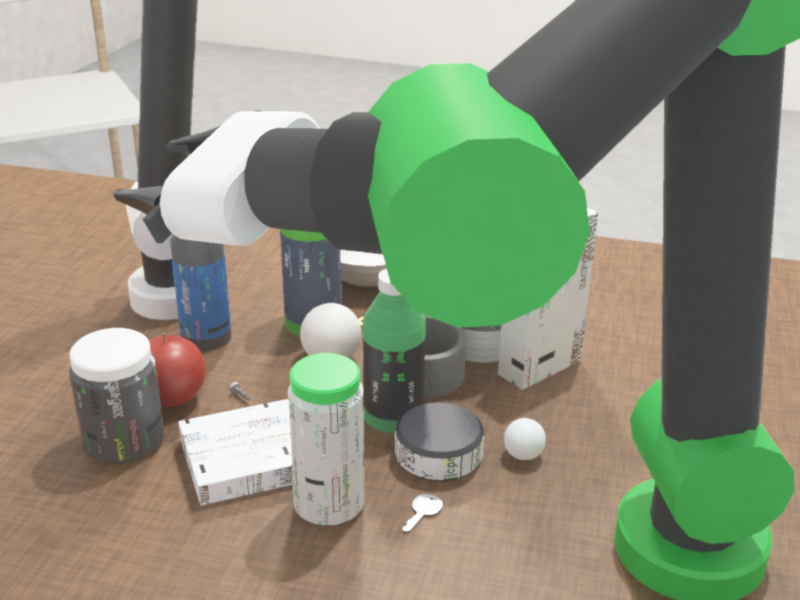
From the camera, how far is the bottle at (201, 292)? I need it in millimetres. 1134 mm
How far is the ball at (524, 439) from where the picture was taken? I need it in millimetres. 988 mm
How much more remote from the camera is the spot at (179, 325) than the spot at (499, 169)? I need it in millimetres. 716 mm
